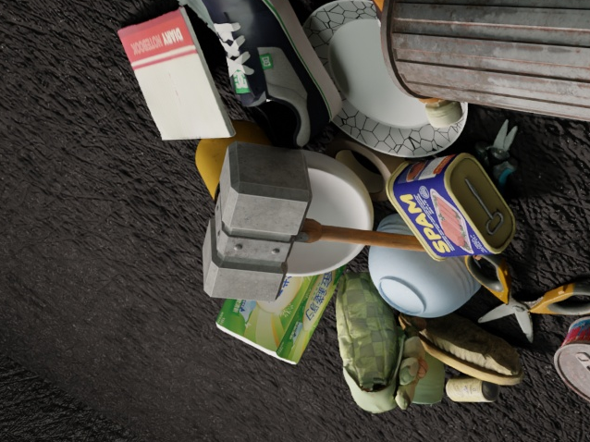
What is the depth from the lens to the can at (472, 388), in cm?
123.8
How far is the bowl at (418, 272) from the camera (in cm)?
105.5
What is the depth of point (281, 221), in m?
0.899
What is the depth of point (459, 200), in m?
0.859
